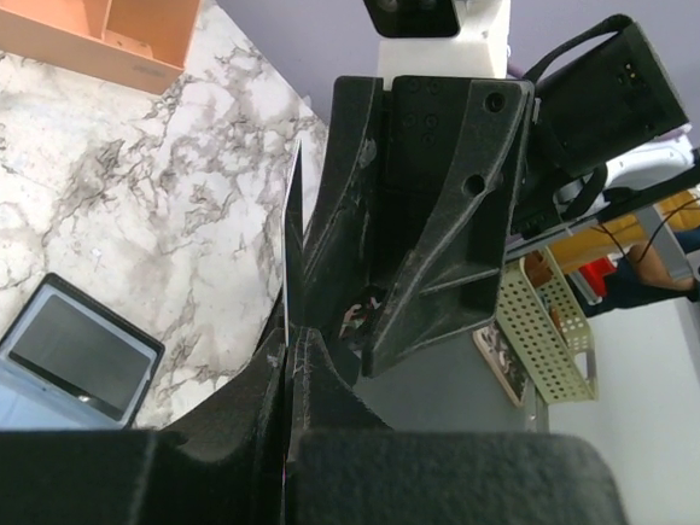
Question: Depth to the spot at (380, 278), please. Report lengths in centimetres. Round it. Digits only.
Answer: 25

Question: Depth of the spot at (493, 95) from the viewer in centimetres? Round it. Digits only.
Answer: 20

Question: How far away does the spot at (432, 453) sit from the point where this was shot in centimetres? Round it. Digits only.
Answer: 3

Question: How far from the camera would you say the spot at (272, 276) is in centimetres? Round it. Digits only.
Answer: 54

